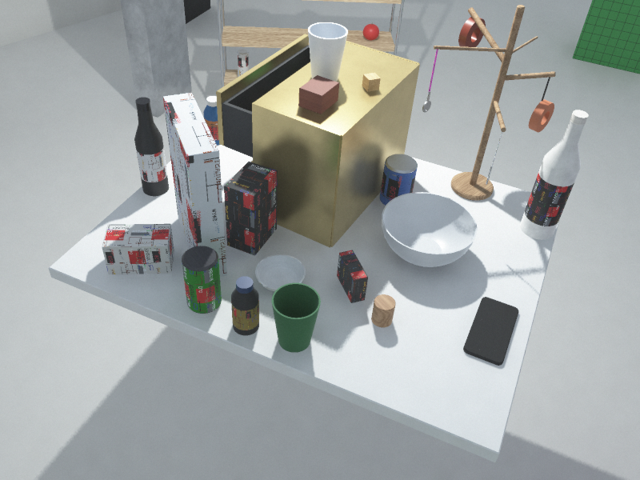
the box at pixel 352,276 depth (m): 1.19
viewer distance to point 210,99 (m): 1.55
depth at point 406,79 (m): 1.36
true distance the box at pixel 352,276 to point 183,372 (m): 1.03
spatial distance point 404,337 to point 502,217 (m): 0.45
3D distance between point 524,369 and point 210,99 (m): 1.35
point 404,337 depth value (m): 1.18
